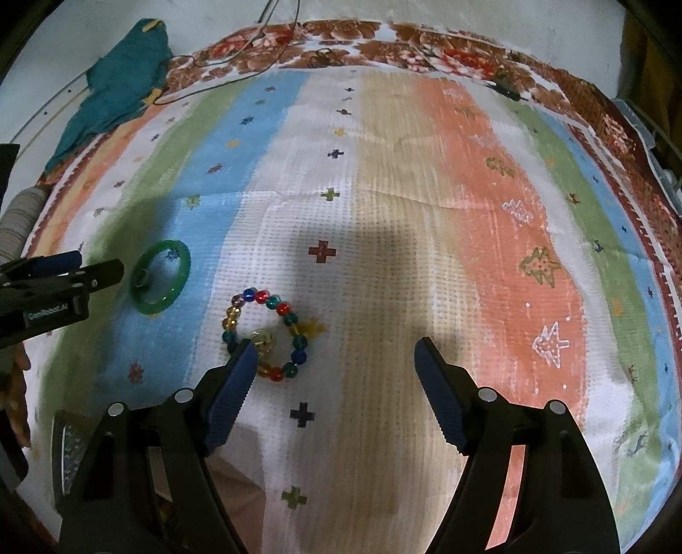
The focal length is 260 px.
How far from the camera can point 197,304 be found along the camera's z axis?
7.08 inches

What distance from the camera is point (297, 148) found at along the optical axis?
26.0cm

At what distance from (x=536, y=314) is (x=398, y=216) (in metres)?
0.140

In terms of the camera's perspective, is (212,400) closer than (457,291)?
Yes

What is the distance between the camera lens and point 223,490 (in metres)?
0.114

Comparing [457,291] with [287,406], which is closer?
[287,406]

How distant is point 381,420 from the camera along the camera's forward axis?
13.8 centimetres

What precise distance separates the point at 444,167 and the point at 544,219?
0.123 meters

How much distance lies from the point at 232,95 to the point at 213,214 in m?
0.328

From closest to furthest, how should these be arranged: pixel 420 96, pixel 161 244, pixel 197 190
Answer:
1. pixel 161 244
2. pixel 197 190
3. pixel 420 96

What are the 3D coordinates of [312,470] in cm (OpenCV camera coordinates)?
(-1.6, 11.3, 12.3)

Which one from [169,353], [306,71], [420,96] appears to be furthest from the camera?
[306,71]

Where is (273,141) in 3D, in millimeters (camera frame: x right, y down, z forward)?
(-78, -161, 272)

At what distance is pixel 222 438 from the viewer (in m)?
0.066

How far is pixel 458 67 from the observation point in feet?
1.387

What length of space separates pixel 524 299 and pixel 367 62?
0.556 metres

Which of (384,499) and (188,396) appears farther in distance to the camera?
(384,499)

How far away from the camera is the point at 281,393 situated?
14.8 cm

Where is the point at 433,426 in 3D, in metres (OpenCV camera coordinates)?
(0.056, 0.090, 0.134)

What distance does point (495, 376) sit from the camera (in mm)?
146

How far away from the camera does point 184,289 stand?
0.611 feet

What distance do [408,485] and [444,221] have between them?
19.6 centimetres

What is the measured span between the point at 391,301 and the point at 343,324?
0.117 ft
